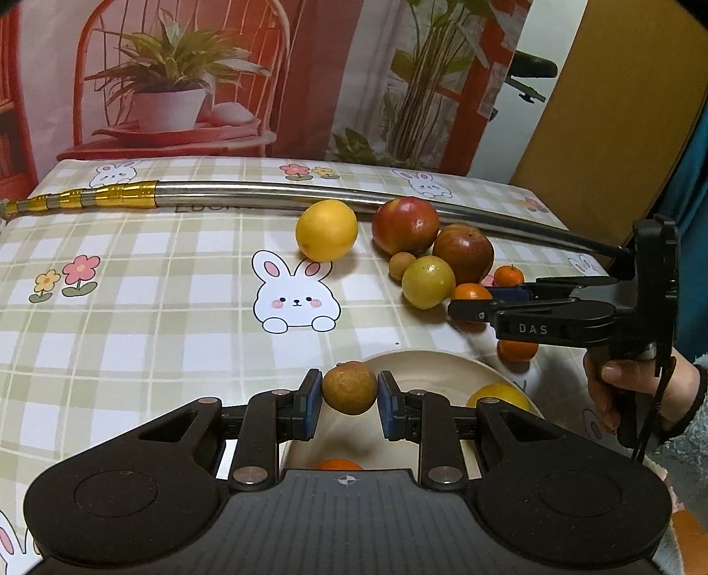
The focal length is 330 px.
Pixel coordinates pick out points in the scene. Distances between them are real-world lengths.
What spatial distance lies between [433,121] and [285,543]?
0.785 metres

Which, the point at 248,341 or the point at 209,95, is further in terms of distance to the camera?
the point at 209,95

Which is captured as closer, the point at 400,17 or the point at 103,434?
the point at 103,434

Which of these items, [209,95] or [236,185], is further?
[209,95]

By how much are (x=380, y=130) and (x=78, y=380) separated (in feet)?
2.275

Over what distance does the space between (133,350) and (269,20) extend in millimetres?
560

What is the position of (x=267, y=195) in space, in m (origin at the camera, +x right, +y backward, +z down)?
(-0.085, -0.332, -0.111)

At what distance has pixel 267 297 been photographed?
26.6 cm

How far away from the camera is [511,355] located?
265 mm

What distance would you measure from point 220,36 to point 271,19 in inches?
3.65

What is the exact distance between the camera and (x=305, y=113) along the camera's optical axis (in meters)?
0.580

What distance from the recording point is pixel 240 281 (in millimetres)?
271

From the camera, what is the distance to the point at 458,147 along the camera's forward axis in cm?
72.4

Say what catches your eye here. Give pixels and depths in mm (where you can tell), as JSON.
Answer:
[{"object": "brown fruit", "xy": [349, 387], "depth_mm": 141}, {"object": "cream bowl", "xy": [425, 367], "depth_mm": 229}, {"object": "printed backdrop", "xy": [177, 88], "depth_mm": 448}, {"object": "wooden panel", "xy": [619, 110]}, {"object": "teal curtain", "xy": [697, 177]}, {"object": "table", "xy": [133, 310], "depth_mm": 224}]

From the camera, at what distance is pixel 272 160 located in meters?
0.440

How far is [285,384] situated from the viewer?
218 mm

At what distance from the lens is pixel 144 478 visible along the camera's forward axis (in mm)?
51

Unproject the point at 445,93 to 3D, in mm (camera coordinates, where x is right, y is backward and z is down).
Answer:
(217, -607, -457)
